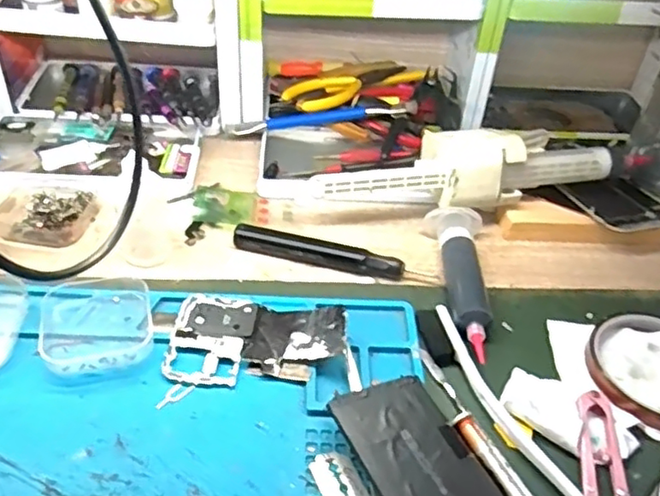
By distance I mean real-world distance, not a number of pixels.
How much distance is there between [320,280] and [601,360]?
19.1cm

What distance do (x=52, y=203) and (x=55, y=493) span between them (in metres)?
0.23

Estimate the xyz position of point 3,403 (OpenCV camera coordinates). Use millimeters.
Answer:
(-182, 87, 349)

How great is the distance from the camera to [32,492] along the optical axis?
0.31 m

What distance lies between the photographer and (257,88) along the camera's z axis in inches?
21.96

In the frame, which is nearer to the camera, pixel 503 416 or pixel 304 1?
pixel 503 416

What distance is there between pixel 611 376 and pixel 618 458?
6.2 cm

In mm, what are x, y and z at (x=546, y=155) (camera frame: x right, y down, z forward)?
(165, -70, 483)

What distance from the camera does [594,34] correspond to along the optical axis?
25.07 inches

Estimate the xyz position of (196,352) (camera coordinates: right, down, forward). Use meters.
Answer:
(-0.081, 0.063, 0.380)

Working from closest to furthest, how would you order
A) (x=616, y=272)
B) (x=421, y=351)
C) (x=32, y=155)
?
1. (x=421, y=351)
2. (x=616, y=272)
3. (x=32, y=155)

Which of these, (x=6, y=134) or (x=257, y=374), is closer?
(x=257, y=374)

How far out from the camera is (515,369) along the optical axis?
1.287ft

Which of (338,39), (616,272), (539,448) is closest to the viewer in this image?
(539,448)

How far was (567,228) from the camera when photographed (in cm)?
48.9

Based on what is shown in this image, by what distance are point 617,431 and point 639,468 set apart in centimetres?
2.1

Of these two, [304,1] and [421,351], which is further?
[304,1]

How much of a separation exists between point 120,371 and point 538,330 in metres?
0.27

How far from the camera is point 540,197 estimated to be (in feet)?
1.67

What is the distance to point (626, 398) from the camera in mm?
379

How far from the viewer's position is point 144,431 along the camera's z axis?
1.121ft

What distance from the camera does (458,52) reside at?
599mm

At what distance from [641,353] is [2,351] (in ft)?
1.31
